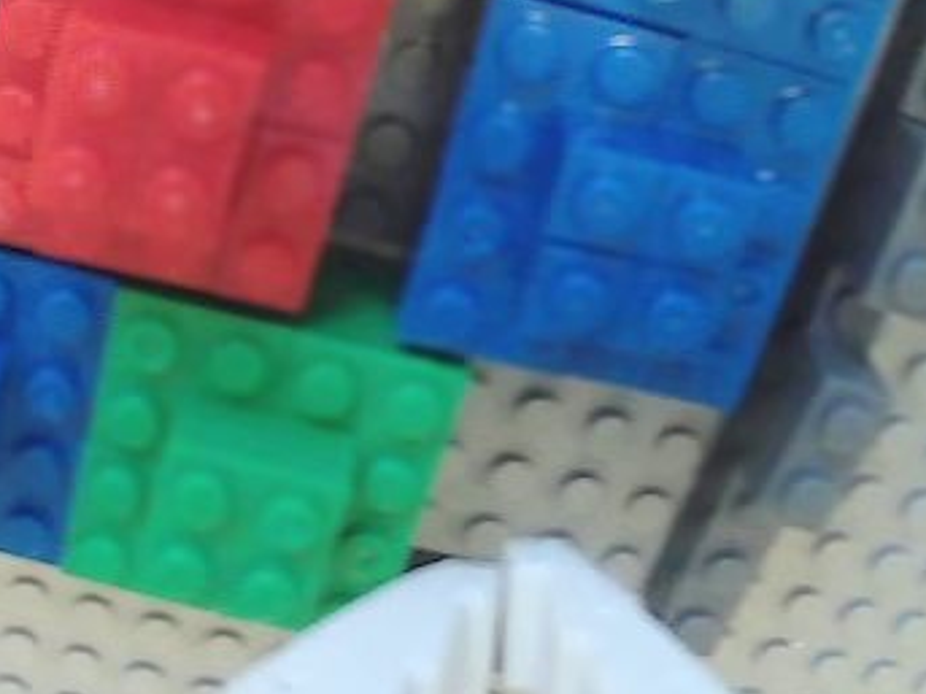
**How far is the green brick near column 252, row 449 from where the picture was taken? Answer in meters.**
0.122

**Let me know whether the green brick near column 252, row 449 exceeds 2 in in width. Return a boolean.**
False

